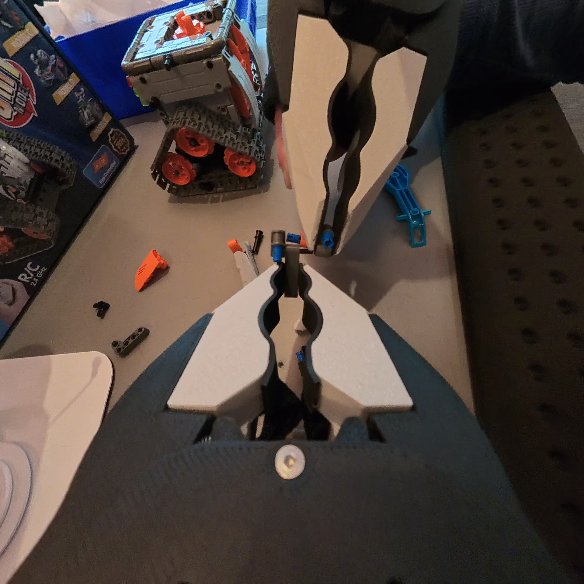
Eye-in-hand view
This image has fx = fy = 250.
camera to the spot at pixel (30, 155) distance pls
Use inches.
~10.1 in
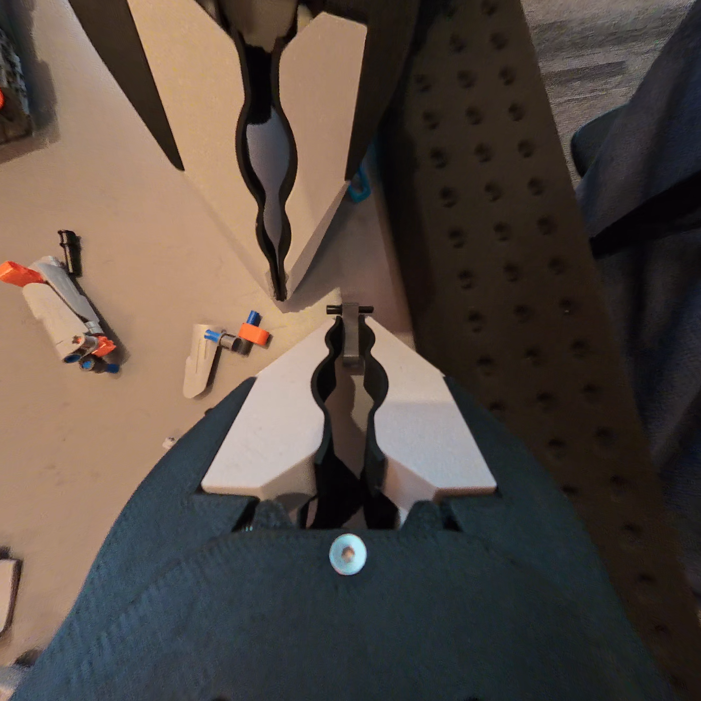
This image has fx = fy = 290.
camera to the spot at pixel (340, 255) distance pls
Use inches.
~6.6 in
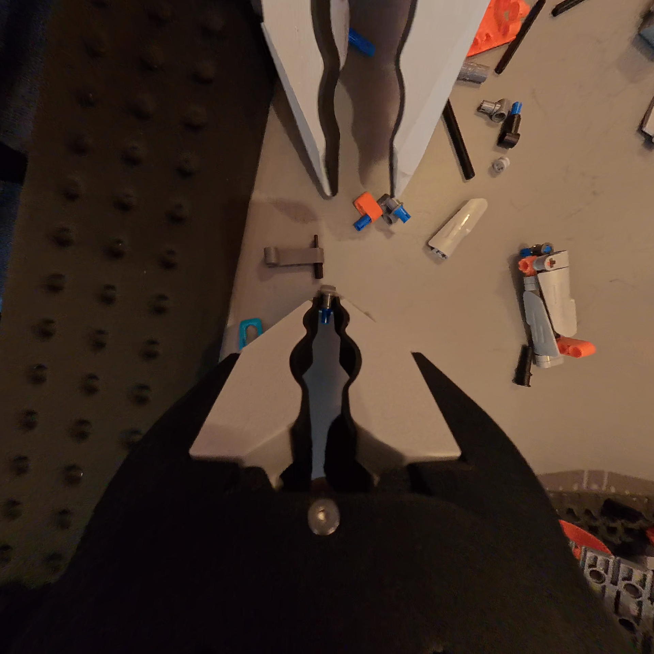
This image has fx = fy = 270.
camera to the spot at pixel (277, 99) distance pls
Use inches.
~5.9 in
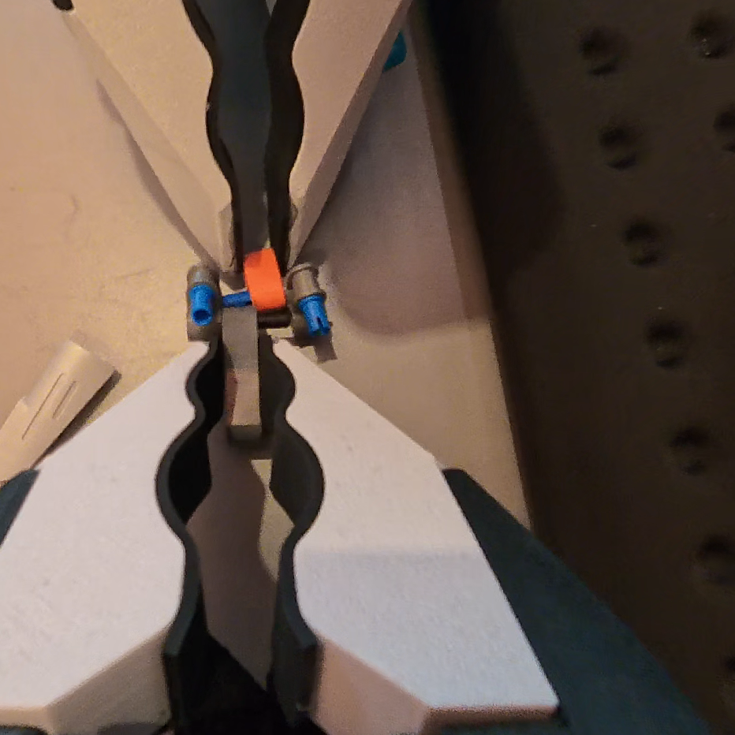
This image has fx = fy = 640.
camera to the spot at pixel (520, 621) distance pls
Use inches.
~2.9 in
